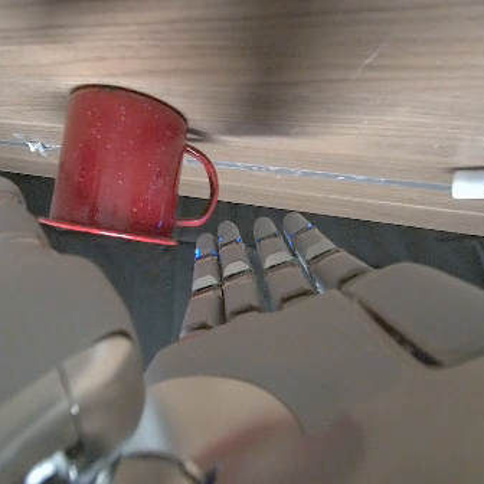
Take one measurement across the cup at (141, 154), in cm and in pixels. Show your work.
Physical span ≈ 7.8 cm
Edge pixels: (121, 238), (155, 98)
Apparent span = √((155 − 121)² + (238 − 98)²) = 144 px
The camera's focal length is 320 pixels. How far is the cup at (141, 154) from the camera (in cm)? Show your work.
Distance = focal length × physical span / apparent span = 320 × 7.8 / 144 = 17.3 cm
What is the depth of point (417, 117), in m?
0.161
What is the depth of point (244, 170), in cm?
32.3
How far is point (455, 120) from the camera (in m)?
0.157
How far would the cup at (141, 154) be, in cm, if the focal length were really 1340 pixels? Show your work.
Distance = focal length × physical span / apparent span = 1340 × 7.8 / 144 = 72.6 cm
